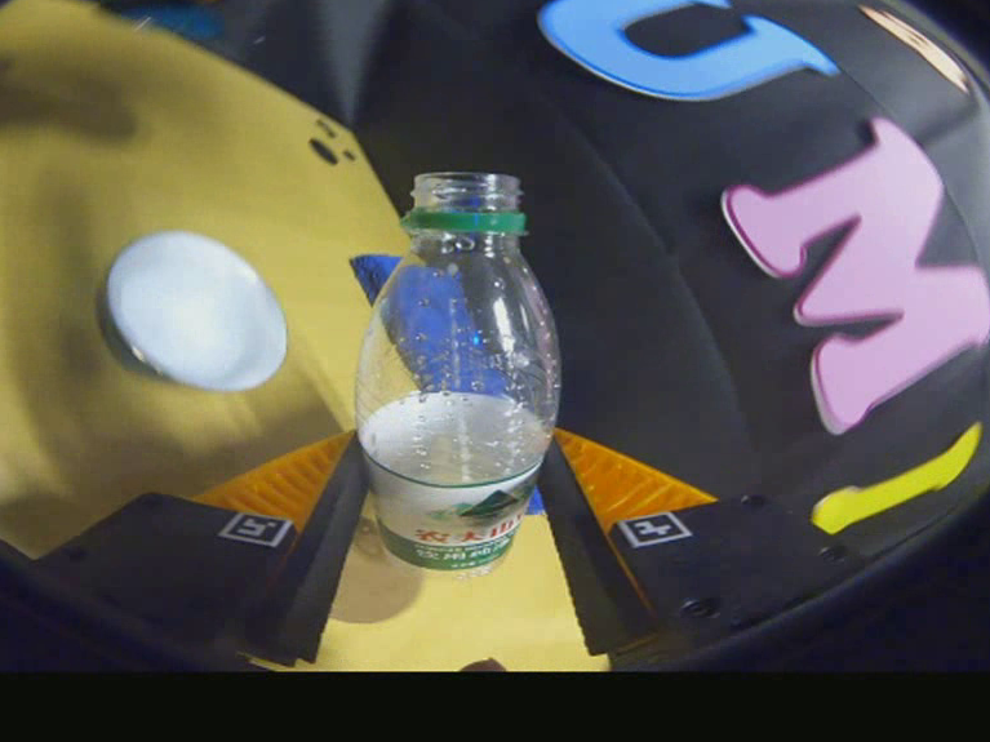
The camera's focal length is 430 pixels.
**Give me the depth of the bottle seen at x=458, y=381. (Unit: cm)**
Approximately 11.0 cm.

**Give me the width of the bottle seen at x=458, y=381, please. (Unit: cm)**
About 5.8 cm across.

